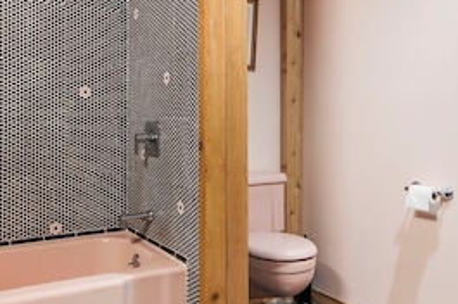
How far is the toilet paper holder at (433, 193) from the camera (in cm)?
220.1
